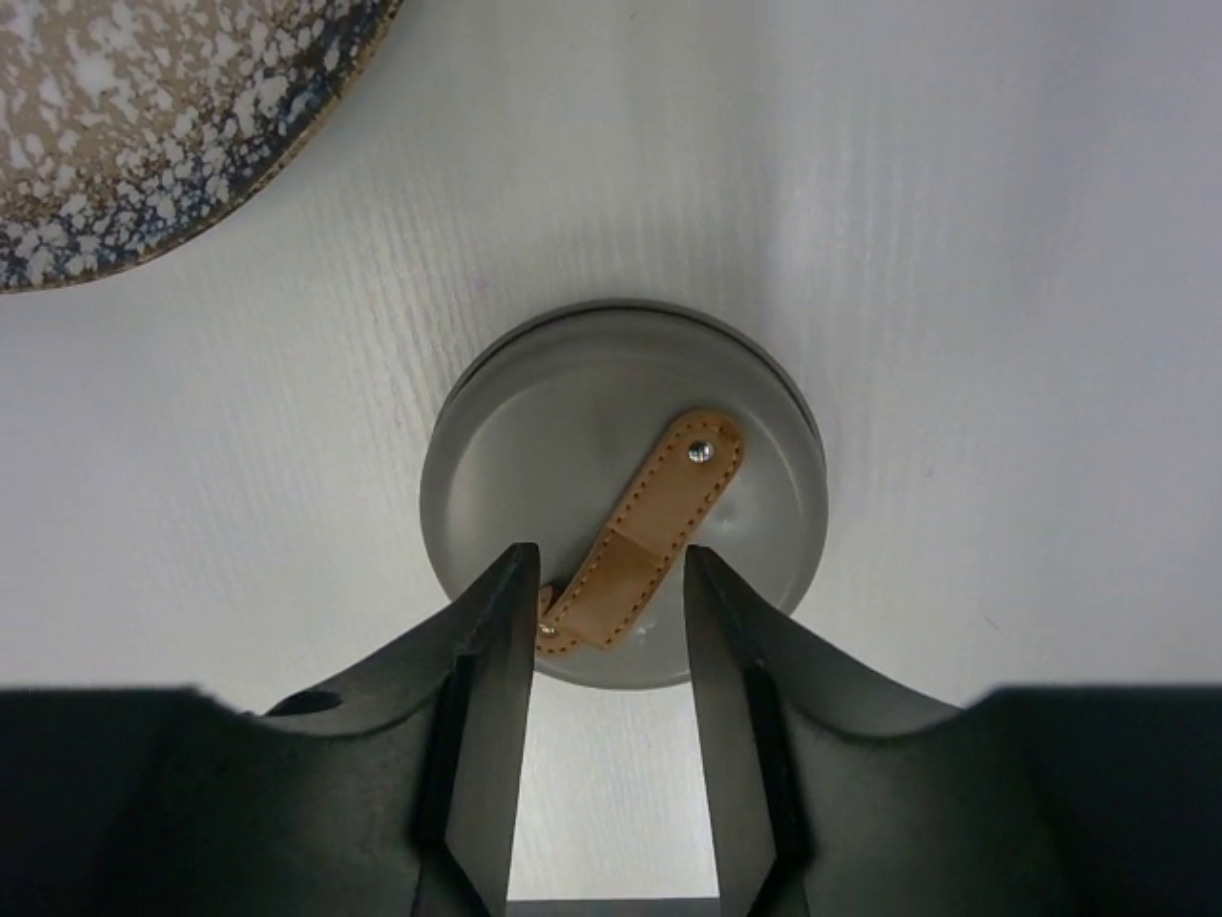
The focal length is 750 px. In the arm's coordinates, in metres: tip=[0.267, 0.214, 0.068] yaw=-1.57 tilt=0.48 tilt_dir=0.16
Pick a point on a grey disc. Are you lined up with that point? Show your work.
Grey disc: at (548, 425)
Where the gripper would land: (623, 492)
Gap right in the image ≈ -0.018 m
Gap up in the image ≈ 0.016 m
Image right, in the arm's axes = (cos(yaw), sin(yaw)) = (cos(-1.57), sin(-1.57)) = (0.001, -1.000)
Image up, in the arm's axes = (-sin(yaw), cos(yaw)) = (1.000, 0.001)
Move = gap right · image right + gap up · image up = -0.018 · (0.001, -1.000) + 0.016 · (1.000, 0.001) = (0.016, 0.018) m
Goal = tip + move = (0.267, 0.214) + (0.016, 0.018) = (0.283, 0.232) m
Distance to move = √(0.016² + 0.018²) = 0.024 m
Lined up (within 0.02 m)? 0.024 ≥ 0.02, so no
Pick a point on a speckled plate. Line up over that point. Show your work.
Speckled plate: at (149, 113)
Where the gripper would land: (623, 492)
Gap right in the image ≈ -0.107 m
Gap up in the image ≈ 0.086 m
Image right, in the arm's axes = (cos(yaw), sin(yaw)) = (cos(-1.57), sin(-1.57)) = (0.001, -1.000)
Image up, in the arm's axes = (-sin(yaw), cos(yaw)) = (1.000, 0.001)
Move = gap right · image right + gap up · image up = -0.107 · (0.001, -1.000) + 0.086 · (1.000, 0.001) = (0.086, 0.107) m
Goal = tip + move = (0.267, 0.214) + (0.086, 0.107) = (0.353, 0.321) m
Distance to move = √(0.086² + 0.107²) = 0.137 m
Lined up before the move (within 0.02 m)? 0.137 ≥ 0.02, so no
